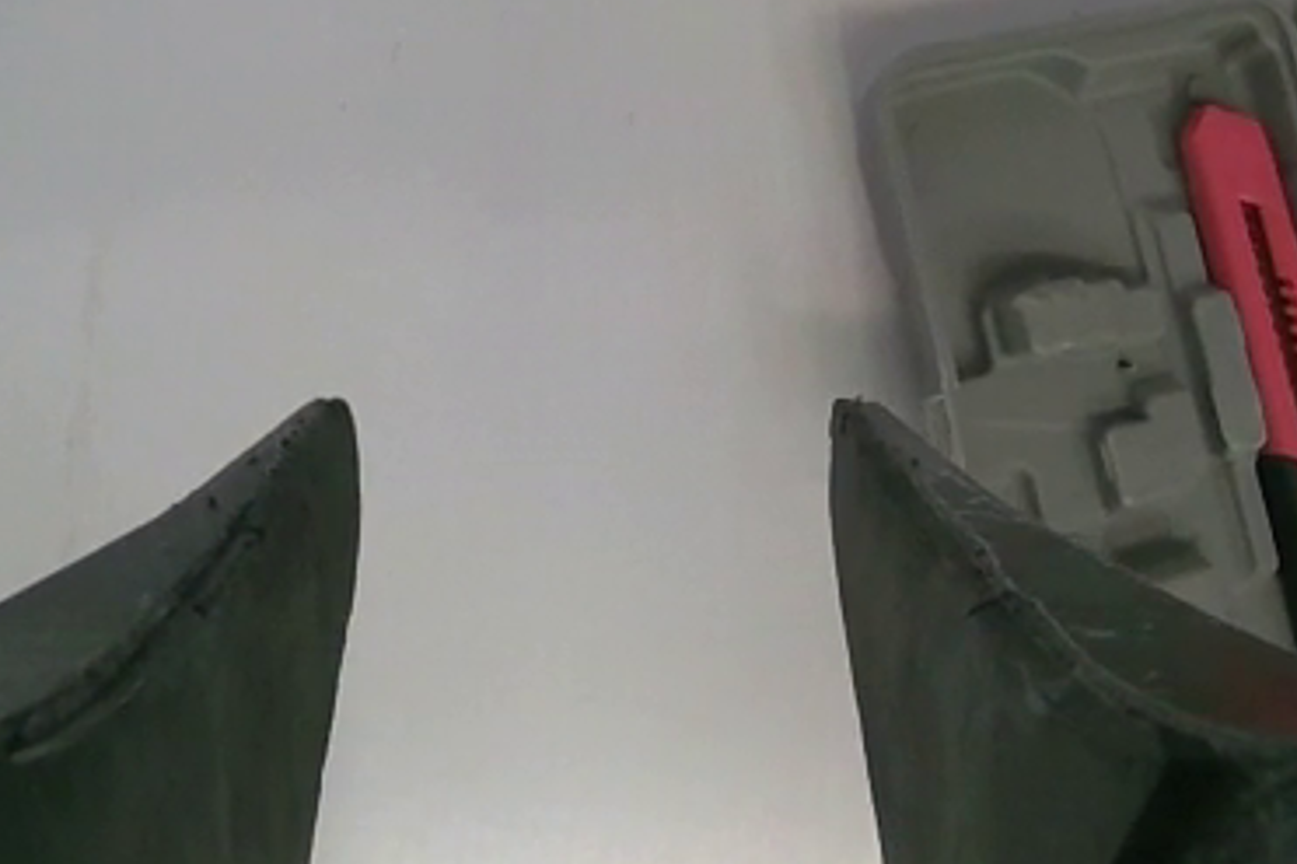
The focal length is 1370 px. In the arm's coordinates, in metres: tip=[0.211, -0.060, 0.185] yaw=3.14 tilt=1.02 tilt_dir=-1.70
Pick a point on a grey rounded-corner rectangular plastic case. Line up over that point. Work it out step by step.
Grey rounded-corner rectangular plastic case: at (1095, 397)
Where the gripper would land: (453, 447)
Gap right in the picture ≈ 0.161 m
Gap up in the picture ≈ 0.010 m
Picture right, in the arm's axes = (cos(yaw), sin(yaw)) = (cos(3.14), sin(3.14)) = (-1.000, 0.002)
Picture up, in the arm's axes = (-sin(yaw), cos(yaw)) = (-0.002, -1.000)
Move = gap right × picture right + gap up × picture up = 0.161 × (-1.000, 0.002) + 0.010 × (-0.002, -1.000) = (-0.161, -0.010) m
Target = tip + move = (0.211, -0.060) + (-0.161, -0.010) = (0.050, -0.070) m
Length of the move = √((-0.161)² + (-0.010)²) = 0.161 m
Lined up before moving (within 0.02 m)? 0.161 ≥ 0.02, so no
